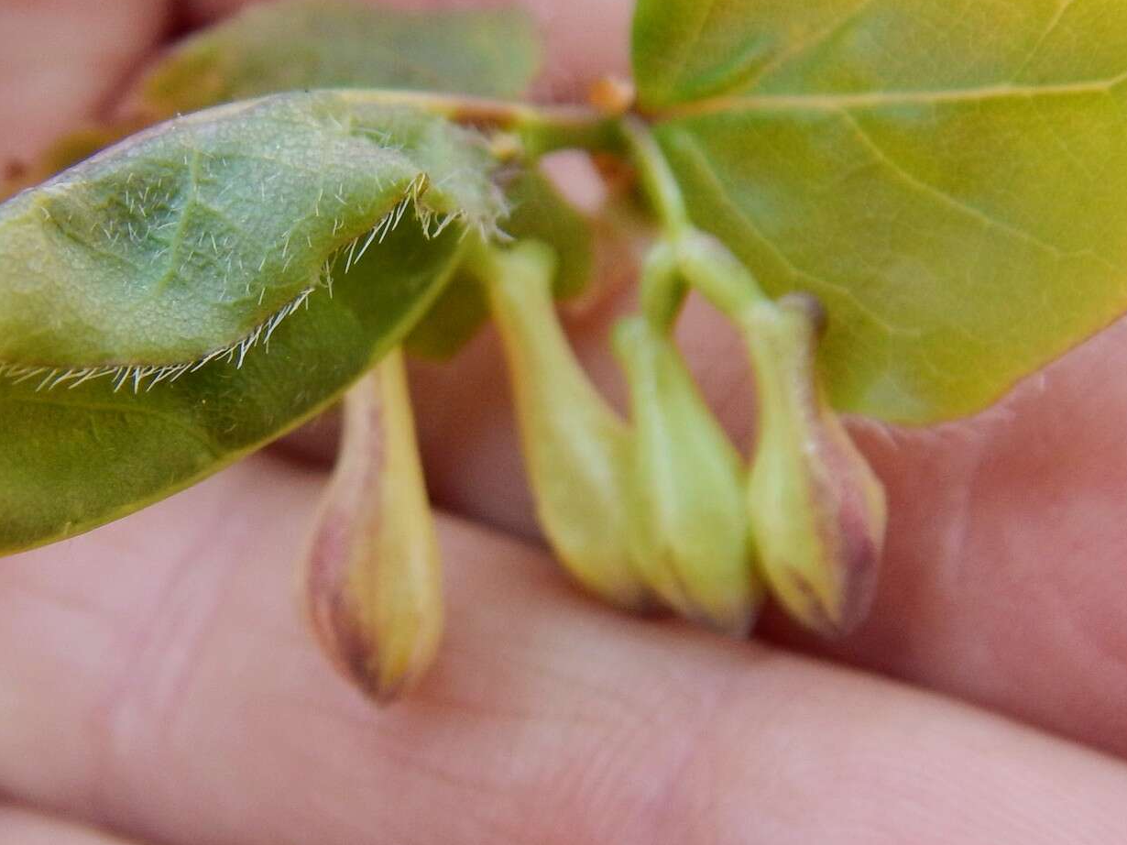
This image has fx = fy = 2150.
### Can I get the width of the tubular flower bud at (564, 431) in centimetres?
Approx. 0.4 centimeters.

### Depth to the tubular flower bud at (564, 431), please. I need it in centimetres.
Approx. 8.9 centimeters.

### Please give distance of the tubular flower bud at (564, 431) from the plant sprig at (410, 212). I need it in centimetres.
Approx. 1.3 centimeters.

### How long is the tubular flower bud at (564, 431) physically in centimetres?
Approx. 1.6 centimeters.

### How far from the camera would you say the plant sprig is in centimetres?
Approx. 8.1 centimeters.

